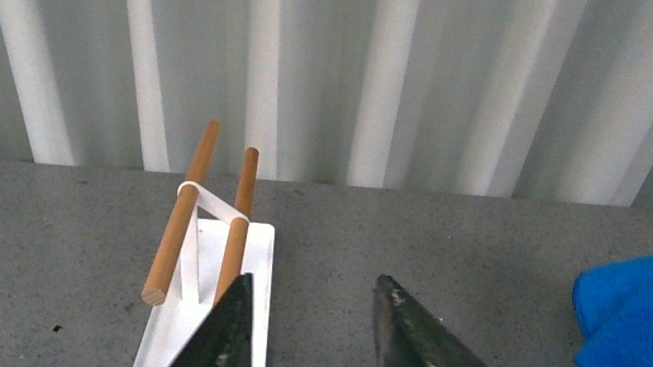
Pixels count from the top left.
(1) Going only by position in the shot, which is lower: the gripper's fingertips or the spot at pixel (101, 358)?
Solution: the spot at pixel (101, 358)
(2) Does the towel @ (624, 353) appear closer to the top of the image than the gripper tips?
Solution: no
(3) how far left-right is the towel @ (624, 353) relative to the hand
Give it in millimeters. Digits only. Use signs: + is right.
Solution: 236
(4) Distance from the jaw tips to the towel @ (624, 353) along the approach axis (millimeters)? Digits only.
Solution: 159
